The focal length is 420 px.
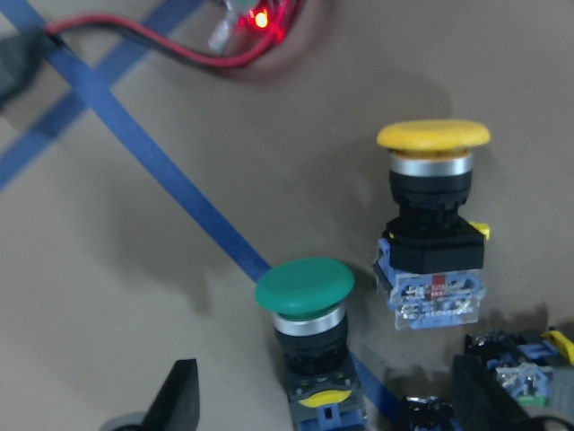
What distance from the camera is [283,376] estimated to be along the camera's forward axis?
0.630 feet

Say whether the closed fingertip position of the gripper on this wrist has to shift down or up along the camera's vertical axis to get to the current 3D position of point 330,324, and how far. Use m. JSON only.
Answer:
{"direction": "up", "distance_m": 0.019}

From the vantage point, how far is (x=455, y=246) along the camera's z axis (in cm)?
14.7

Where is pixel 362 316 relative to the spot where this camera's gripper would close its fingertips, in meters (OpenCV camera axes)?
(0.021, -0.013, 0.027)

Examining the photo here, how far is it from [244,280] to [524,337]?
0.129m

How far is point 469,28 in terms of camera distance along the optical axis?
158 millimetres

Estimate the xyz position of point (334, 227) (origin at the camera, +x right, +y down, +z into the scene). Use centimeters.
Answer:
(1.9, 0.4, 17.5)

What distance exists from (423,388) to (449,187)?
0.363 ft

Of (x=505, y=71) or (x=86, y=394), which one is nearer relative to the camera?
(x=505, y=71)

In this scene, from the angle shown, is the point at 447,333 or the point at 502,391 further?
the point at 447,333

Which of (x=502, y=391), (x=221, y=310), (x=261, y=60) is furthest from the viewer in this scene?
(x=221, y=310)

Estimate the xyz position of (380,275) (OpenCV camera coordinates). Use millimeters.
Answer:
(36, 23, 163)

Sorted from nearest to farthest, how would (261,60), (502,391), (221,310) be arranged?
1. (502,391)
2. (261,60)
3. (221,310)

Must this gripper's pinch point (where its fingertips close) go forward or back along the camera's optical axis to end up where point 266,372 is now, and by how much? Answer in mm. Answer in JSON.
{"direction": "forward", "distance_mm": 31}

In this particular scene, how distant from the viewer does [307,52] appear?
0.155 meters

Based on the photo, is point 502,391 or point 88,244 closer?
point 502,391

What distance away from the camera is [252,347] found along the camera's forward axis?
0.187 meters

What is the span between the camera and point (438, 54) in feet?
0.522

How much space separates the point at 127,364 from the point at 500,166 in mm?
181

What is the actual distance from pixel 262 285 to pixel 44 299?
0.308 ft

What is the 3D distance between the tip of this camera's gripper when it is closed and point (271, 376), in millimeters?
41

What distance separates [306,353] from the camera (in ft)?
0.500

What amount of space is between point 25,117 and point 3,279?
0.067m

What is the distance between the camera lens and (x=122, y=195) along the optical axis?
164 millimetres

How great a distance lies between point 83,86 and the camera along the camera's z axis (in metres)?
0.152

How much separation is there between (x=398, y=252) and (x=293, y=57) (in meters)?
0.082

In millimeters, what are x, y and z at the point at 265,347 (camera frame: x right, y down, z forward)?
(-11, 58, 187)
